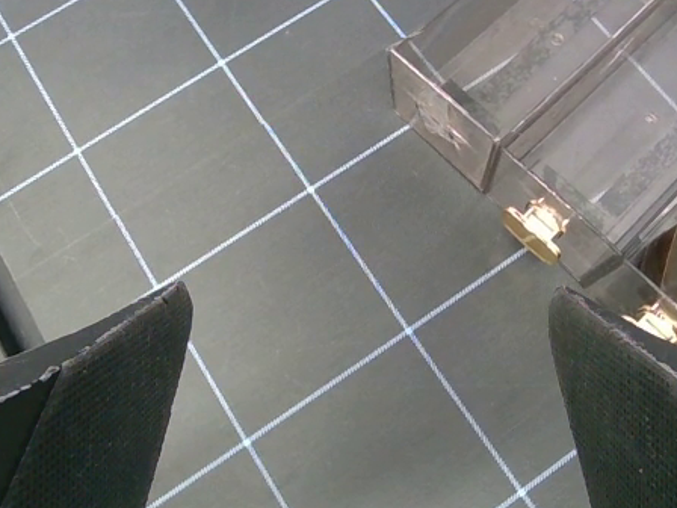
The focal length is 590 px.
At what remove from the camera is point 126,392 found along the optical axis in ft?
0.383

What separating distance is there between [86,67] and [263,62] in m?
0.120

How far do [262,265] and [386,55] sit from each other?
15.8cm

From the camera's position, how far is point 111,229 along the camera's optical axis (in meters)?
0.372

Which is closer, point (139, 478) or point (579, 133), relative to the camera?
point (139, 478)

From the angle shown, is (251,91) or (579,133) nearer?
(579,133)

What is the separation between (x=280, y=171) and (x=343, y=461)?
174mm

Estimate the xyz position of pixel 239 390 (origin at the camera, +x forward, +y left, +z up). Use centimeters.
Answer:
(34.0, 5.5, -7.7)

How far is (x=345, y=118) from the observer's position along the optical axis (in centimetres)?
37.3

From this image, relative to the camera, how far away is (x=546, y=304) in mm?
333

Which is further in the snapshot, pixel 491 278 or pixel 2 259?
pixel 2 259

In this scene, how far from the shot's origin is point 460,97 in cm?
36.7

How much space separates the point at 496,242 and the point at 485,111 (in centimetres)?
8.5

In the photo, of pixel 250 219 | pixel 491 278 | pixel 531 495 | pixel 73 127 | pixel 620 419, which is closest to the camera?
pixel 620 419

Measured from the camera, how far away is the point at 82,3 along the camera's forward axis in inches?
16.28

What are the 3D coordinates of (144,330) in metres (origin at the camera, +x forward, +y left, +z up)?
(0.125, 0.040, -0.016)

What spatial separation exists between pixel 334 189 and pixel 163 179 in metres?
0.108

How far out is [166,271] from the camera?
36.1 centimetres

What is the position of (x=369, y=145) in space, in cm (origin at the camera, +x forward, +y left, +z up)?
(36.7, -2.0, 6.7)

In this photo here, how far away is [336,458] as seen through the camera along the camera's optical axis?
12.84 inches

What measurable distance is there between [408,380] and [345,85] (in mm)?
188

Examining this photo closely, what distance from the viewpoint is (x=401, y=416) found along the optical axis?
32.7cm

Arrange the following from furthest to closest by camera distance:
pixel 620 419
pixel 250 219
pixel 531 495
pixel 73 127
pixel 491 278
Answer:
pixel 73 127 → pixel 250 219 → pixel 491 278 → pixel 531 495 → pixel 620 419
